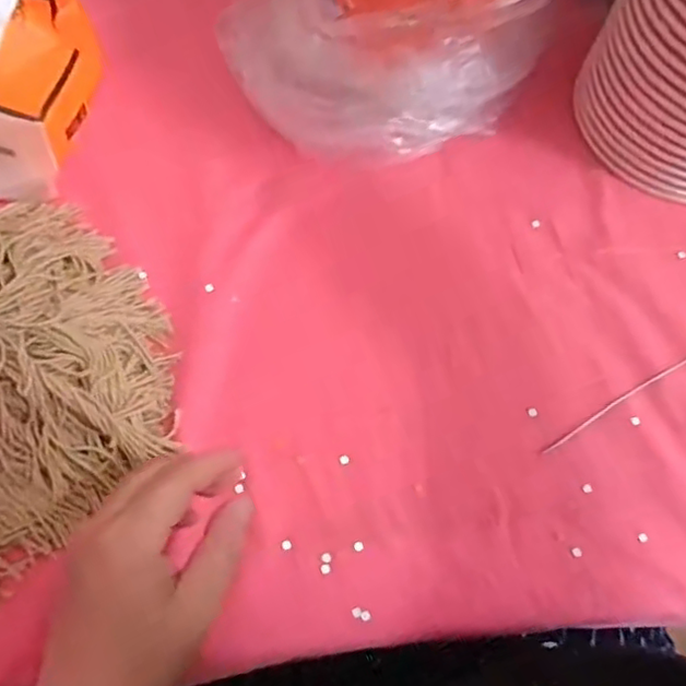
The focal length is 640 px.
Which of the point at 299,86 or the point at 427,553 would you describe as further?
the point at 299,86

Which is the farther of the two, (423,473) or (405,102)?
(405,102)

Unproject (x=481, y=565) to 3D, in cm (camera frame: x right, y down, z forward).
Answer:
(8.0, 12.9, 36.7)

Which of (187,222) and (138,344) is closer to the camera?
(138,344)

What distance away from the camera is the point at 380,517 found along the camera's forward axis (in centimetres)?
37.3

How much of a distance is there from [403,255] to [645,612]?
0.861 ft

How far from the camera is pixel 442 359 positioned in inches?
16.45

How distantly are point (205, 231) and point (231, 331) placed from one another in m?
0.08

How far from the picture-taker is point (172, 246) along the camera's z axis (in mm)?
430

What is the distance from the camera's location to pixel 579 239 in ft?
1.49

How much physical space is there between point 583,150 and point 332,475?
11.99 inches

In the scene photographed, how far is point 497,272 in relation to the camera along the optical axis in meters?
0.44

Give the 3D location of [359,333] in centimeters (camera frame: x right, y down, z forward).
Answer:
(1.1, -0.5, 41.5)

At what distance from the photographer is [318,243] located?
0.44 m

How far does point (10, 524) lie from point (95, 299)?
0.460 ft

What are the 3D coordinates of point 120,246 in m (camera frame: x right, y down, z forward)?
(-0.148, -0.064, 0.424)

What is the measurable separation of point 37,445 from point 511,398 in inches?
11.16

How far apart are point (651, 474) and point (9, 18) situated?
47.2cm

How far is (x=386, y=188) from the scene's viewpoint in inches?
18.05

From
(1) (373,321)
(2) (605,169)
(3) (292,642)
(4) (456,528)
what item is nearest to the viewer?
(3) (292,642)

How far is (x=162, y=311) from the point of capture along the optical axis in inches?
15.97

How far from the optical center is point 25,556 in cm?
34.1

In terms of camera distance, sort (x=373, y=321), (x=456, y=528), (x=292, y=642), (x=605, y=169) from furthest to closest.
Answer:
(x=605, y=169), (x=373, y=321), (x=456, y=528), (x=292, y=642)
